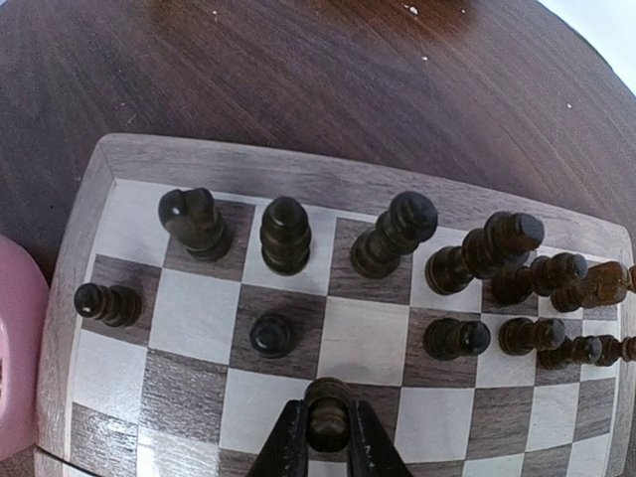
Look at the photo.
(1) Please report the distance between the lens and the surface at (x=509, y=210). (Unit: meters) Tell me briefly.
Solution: The surface at (x=509, y=210) sits 0.135 meters from the camera.
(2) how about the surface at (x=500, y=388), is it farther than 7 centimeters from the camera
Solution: yes
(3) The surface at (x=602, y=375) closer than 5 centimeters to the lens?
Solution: no
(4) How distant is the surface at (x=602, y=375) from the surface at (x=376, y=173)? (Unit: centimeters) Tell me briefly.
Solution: The Euclidean distance from the surface at (x=376, y=173) to the surface at (x=602, y=375) measures 15.0 centimeters.
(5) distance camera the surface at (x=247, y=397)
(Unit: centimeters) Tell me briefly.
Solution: The surface at (x=247, y=397) lies at roughly 10.4 centimeters from the camera.
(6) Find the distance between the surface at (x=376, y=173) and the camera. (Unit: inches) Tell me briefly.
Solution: Relative to the camera, the surface at (x=376, y=173) sits at a depth of 5.3 inches.
